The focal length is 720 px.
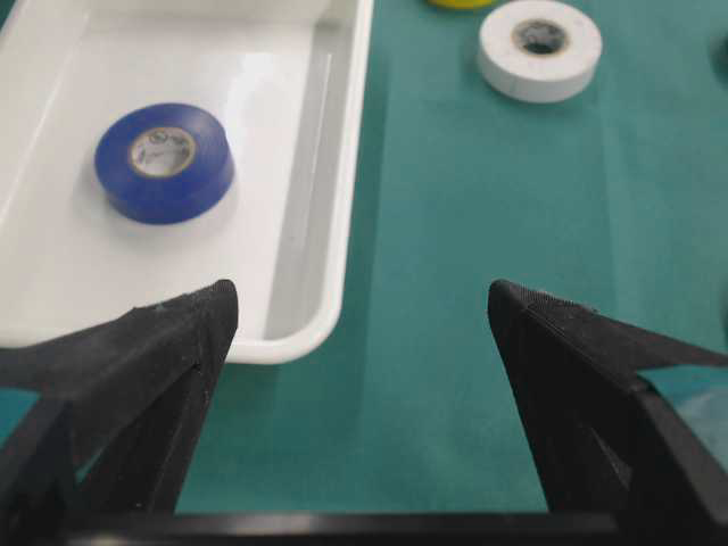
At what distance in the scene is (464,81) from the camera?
18.26 inches

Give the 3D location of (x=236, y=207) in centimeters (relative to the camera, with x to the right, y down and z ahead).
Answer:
(-6.6, -3.4, 41.2)

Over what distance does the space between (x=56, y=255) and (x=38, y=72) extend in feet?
0.439

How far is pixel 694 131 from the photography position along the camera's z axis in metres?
0.438

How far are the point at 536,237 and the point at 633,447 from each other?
0.316m

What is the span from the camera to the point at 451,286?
383mm

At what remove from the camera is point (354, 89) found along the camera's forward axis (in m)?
0.404

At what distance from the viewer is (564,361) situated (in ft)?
0.379

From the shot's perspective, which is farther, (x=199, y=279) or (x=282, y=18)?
(x=282, y=18)

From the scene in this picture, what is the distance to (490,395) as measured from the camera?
13.79 inches

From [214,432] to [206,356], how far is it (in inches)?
8.20

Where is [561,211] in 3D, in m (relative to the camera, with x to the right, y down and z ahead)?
(0.118, -0.032, 0.408)

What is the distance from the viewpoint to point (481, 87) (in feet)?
1.510

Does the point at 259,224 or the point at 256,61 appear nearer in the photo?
the point at 259,224

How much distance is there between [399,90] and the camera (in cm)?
46.1

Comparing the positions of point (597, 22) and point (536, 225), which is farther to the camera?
point (597, 22)

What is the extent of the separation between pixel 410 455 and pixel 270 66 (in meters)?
0.271

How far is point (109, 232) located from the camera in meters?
0.405

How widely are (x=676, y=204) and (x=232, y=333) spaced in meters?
0.328

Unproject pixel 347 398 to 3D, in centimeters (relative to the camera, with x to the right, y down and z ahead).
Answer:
(-0.2, 6.3, 35.1)

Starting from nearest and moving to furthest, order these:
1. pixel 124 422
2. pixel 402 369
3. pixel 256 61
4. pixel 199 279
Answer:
pixel 124 422 → pixel 402 369 → pixel 199 279 → pixel 256 61

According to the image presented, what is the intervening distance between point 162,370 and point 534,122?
36.7 cm

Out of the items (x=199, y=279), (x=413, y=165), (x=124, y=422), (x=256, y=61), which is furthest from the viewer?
(x=256, y=61)
